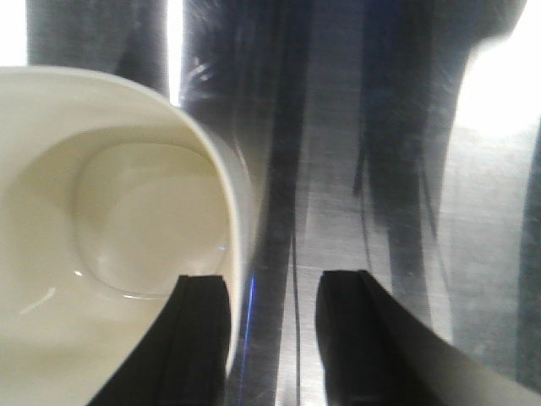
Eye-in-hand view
[request] What's the length of the vector from point column 338, row 128 to point column 498, row 308? Measure in centimetres. Format: JSON
[reply] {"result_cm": 14.6}
[request] What's the range from the camera to point column 478, row 368? Measure in centimetres. Format: JSON
[reply] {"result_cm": 7.0}
[request] Distance from camera to point column 498, row 308: does it exceed 50 cm? Format: JSON
[reply] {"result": false}
[request] point column 422, row 350 or point column 338, row 128 nearer to camera
Format: JSON
[reply] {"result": "point column 422, row 350"}
[request] Guess how far point column 188, row 27 is from the lens. Measure in centimetres. Format: JSON
[reply] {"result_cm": 24.8}
[request] If I drew a straight line from point column 242, row 359 to point column 478, row 368, how long would it be? Measure in centimetres. Format: JSON
[reply] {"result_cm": 21.4}
[request] dist point column 422, row 350 to point column 188, row 27? Measure in centimetres. Format: JSON
[reply] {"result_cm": 22.6}
[request] How far off is point column 430, row 74 from whoever took this picture? Measure in centimetres. Format: JSON
[reply] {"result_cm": 24.5}
